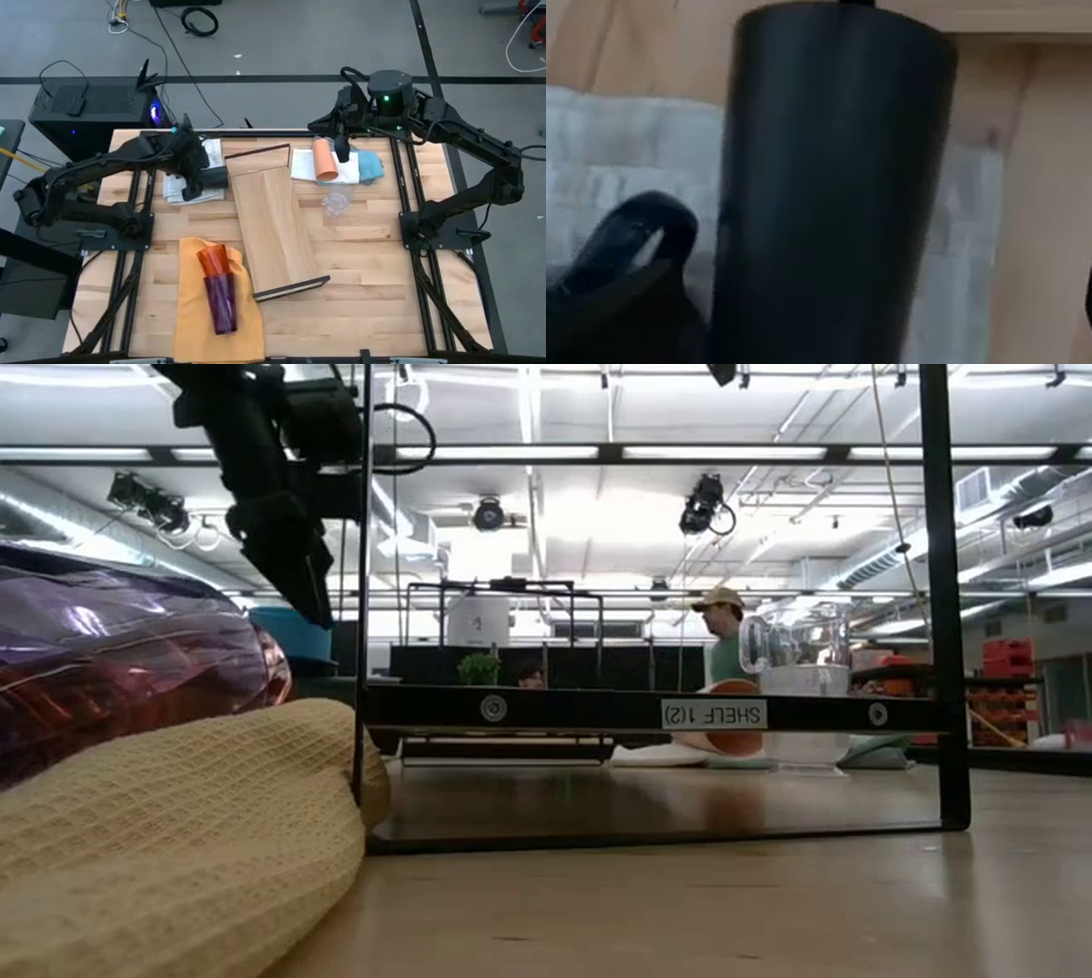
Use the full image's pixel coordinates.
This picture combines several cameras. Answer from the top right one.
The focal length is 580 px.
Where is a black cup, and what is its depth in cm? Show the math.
Pixel: (827, 239)
Edges: (720, 226), (920, 249)
Size in the image = sqrt((920 - 720)^2 + (249 - 226)^2) = 201 px
Physical size ≈ 6.4 cm
Distance from the camera = focal length * physical size / size in the image = 580 * 6.4 / 201 = 18.5 cm
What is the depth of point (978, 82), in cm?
24.0
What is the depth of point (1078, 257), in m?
0.233
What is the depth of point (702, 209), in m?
0.235
